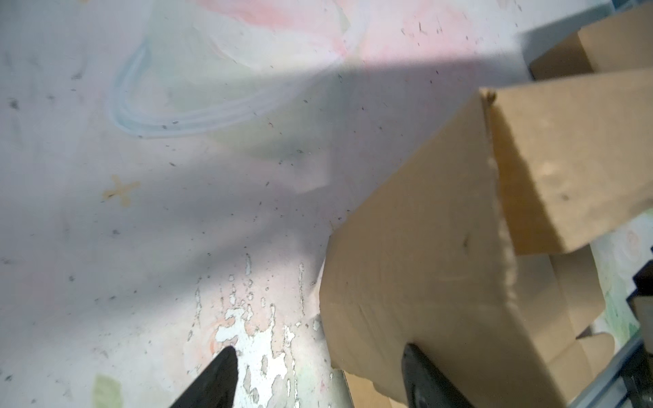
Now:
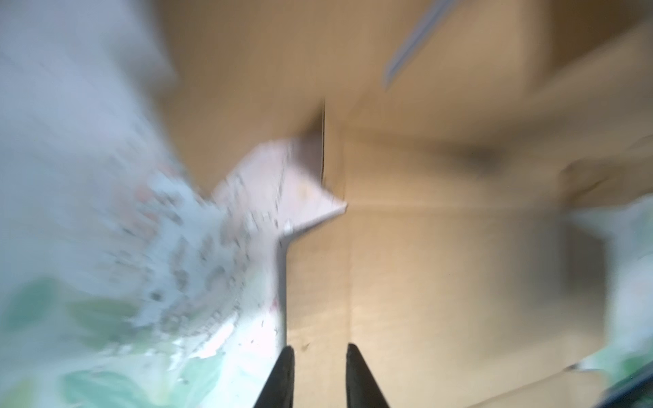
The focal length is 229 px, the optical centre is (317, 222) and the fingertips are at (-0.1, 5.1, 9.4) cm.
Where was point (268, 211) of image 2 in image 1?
[299, 320]
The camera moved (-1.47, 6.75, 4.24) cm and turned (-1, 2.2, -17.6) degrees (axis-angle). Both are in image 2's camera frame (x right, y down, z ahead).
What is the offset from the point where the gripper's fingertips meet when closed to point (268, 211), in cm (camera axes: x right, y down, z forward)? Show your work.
Same point in image 1: (299, 320)
Lens distortion: small, but non-square pixels can throw off triangulation
Estimated depth: about 15.2 cm
Right of the camera = (x - centre x) * depth / focal length = (268 - 317) * 15.2 / 229 = -3.3 cm
Down from the camera = (y - centre y) * depth / focal length = (211 - 222) * 15.2 / 229 = -0.7 cm
From the fingertips = (right, down, depth) - fingertips = (-3.3, -0.7, 15.2) - (-0.1, 5.1, 9.4) = (-3.2, -5.8, 5.8) cm
Is that point where the fingertips would close? no
